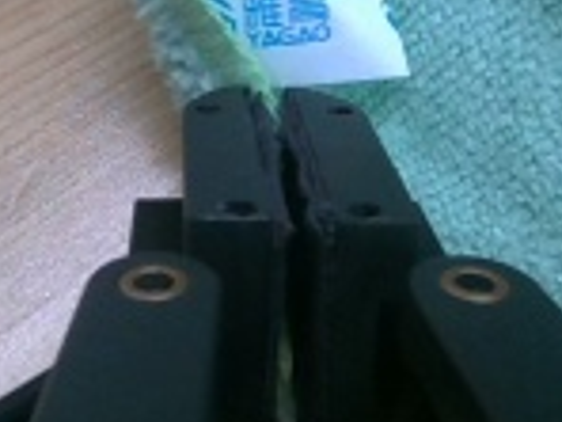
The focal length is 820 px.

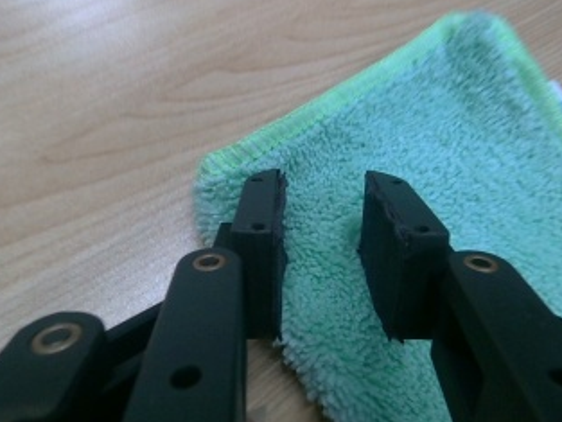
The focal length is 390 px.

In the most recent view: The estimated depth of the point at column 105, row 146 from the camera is 118 millimetres.
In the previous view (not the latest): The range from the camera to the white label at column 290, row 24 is 110 millimetres.
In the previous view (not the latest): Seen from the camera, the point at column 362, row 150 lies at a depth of 91 millimetres.
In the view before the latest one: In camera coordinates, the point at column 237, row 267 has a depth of 79 millimetres.
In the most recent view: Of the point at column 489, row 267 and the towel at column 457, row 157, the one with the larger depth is the towel at column 457, row 157.
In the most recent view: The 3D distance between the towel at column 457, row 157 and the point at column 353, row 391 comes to 77 millimetres.
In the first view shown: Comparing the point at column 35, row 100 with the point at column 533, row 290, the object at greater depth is the point at column 35, row 100.
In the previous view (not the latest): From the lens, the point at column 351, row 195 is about 82 millimetres away.
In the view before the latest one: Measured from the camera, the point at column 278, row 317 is 82 millimetres away.
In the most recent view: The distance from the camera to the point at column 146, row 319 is 68 millimetres.
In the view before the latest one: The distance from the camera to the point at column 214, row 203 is 81 millimetres.
